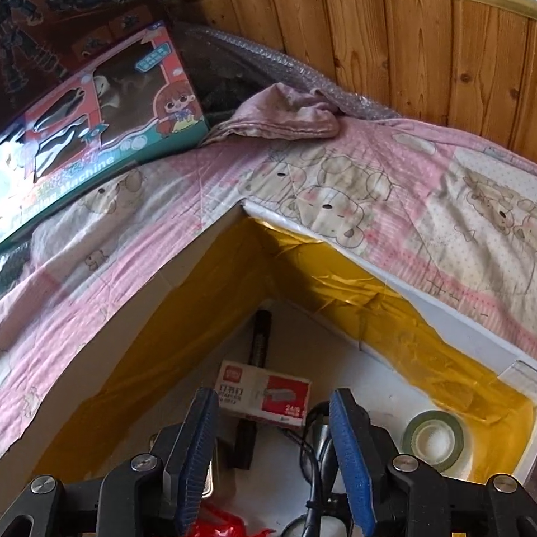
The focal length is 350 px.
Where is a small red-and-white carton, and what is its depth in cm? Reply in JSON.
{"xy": [254, 392], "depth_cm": 24.7}
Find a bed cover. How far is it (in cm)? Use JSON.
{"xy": [471, 224], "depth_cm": 31.6}
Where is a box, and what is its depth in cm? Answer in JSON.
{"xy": [130, 107], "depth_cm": 42.7}
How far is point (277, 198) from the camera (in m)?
0.39
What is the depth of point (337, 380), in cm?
26.6
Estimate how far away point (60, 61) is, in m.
0.44
